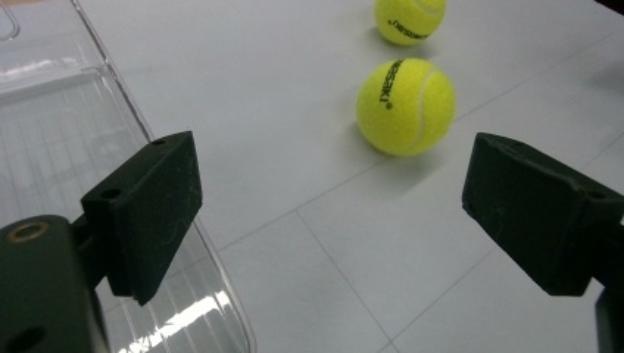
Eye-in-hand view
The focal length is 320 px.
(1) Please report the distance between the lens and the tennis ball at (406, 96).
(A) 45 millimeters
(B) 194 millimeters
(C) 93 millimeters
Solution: B
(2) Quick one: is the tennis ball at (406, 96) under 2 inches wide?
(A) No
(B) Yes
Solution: A
